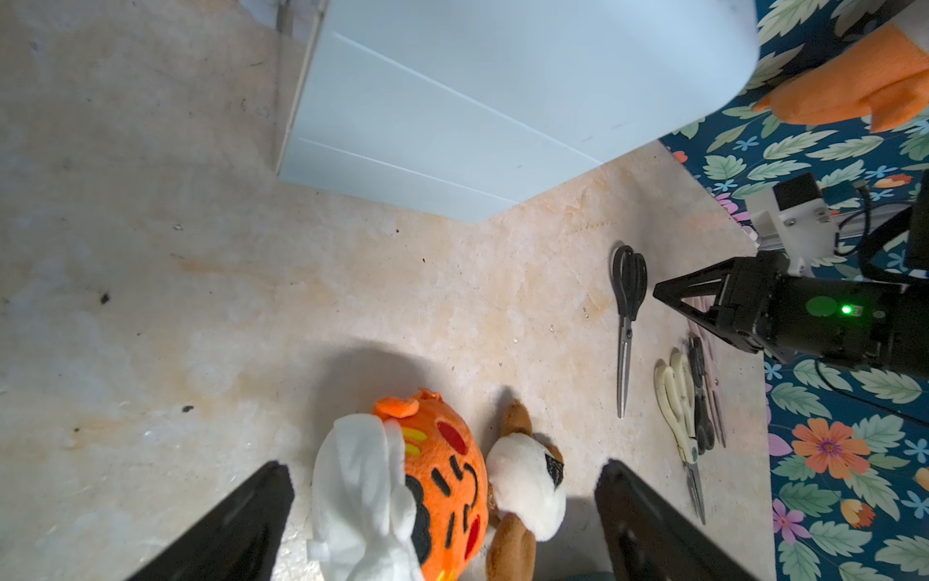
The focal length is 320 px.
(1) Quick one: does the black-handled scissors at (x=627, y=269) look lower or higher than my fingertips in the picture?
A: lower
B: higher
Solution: B
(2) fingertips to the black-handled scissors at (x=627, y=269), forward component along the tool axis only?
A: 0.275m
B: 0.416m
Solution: A
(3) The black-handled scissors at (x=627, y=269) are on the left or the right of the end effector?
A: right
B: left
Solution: A
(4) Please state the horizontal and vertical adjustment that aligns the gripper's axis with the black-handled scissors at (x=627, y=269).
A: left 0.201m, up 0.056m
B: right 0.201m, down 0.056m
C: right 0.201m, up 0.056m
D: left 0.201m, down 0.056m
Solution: B
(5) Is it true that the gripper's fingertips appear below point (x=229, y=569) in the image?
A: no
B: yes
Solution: A
